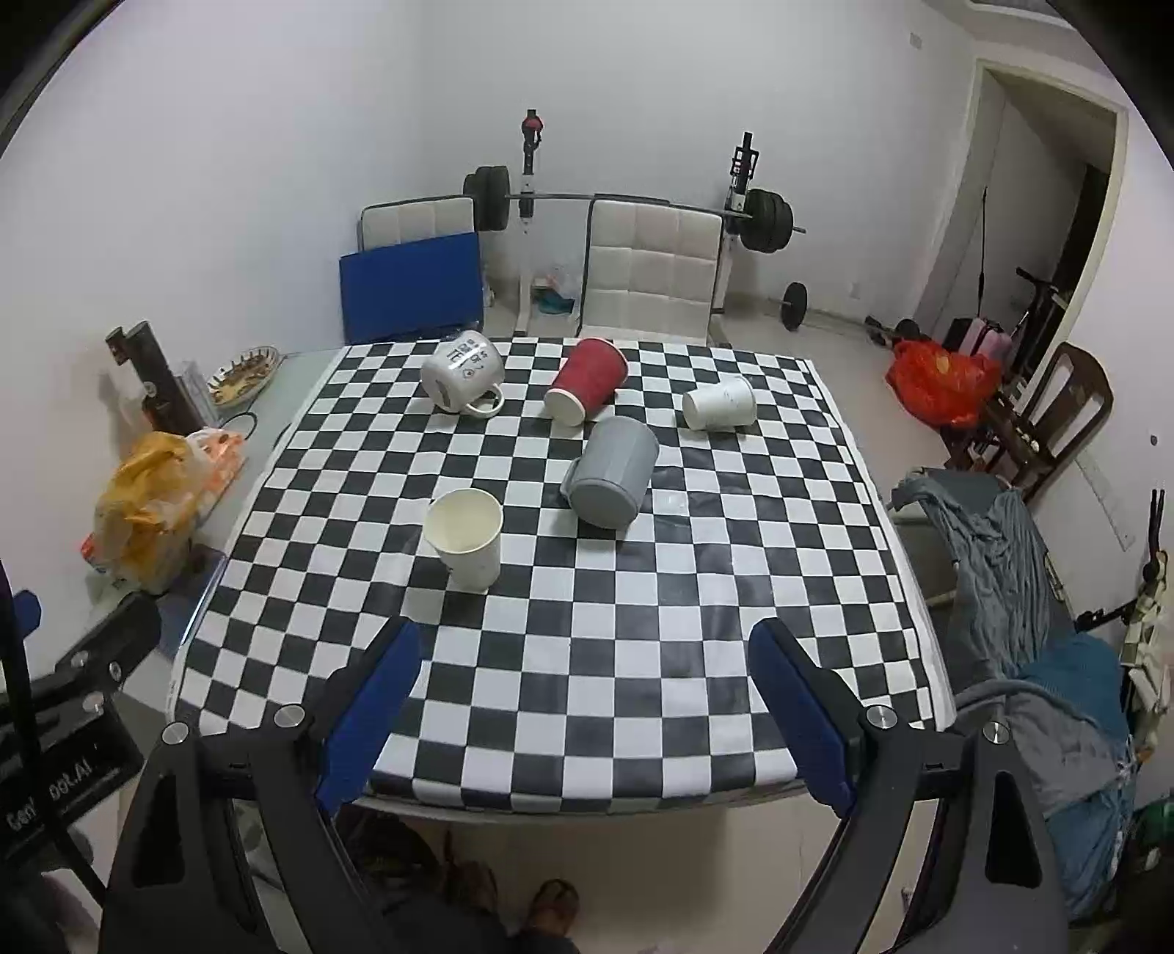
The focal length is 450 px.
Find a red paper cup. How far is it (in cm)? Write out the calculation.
Location: (588, 382)
Endpoints: (561, 368), (612, 398)
Apparent span = sqrt((612 - 561)^2 + (398 - 368)^2) = 59 px
True span: about 7.9 cm
Distance = focal length * true span / apparent span = 450 * 7.9 / 59 = 60.3 cm
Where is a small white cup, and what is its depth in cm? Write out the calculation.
Location: (721, 402)
Endpoints: (713, 384), (725, 431)
Apparent span = sqrt((725 - 713)^2 + (431 - 384)^2) = 49 px
True span: about 6.5 cm
Distance = focal length * true span / apparent span = 450 * 6.5 / 49 = 59.7 cm
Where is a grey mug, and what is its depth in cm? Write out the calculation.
Location: (613, 474)
Endpoints: (589, 524), (634, 419)
Apparent span = sqrt((634 - 589)^2 + (524 - 419)^2) = 114 px
True span: about 12.3 cm
Distance = focal length * true span / apparent span = 450 * 12.3 / 114 = 48.6 cm
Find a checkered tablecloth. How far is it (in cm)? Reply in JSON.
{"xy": [573, 646], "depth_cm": 39.9}
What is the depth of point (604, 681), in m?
0.378
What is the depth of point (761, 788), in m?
0.319
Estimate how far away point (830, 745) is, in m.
0.071
